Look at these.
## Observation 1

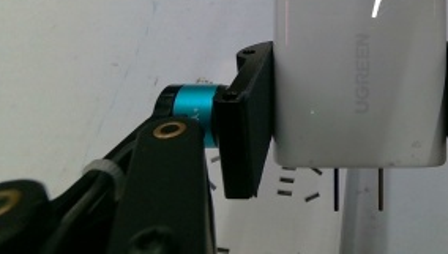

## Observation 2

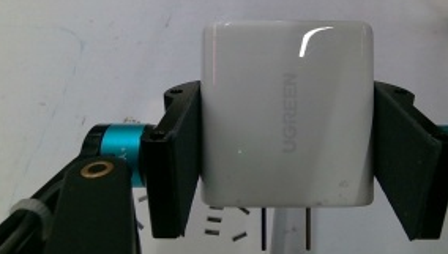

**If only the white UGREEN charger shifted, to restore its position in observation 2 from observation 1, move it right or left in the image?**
left

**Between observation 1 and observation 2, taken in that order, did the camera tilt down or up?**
up

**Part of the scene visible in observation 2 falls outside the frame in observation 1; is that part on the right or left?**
right

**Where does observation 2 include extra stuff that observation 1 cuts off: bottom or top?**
top

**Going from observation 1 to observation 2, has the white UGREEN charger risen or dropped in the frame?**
dropped

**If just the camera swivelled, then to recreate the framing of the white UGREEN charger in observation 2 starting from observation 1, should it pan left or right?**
right

